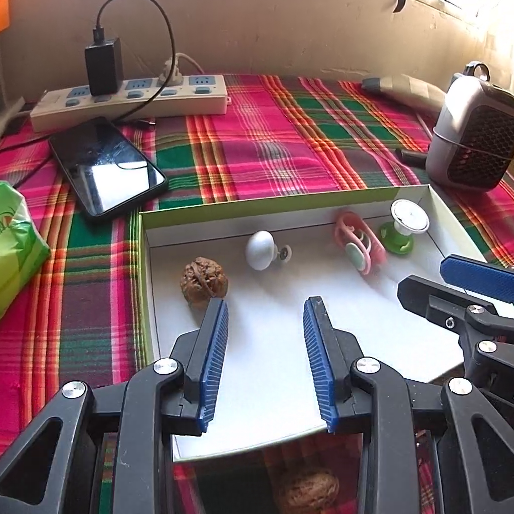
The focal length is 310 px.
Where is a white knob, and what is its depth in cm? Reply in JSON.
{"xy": [261, 249], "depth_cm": 19.3}
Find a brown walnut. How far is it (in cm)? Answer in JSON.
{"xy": [203, 279], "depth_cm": 17.0}
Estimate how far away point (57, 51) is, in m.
0.35
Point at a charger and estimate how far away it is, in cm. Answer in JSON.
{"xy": [104, 67], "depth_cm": 28.7}
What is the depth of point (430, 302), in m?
0.12
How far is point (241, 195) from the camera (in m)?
0.26
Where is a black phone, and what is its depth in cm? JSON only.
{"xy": [108, 165], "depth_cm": 25.0}
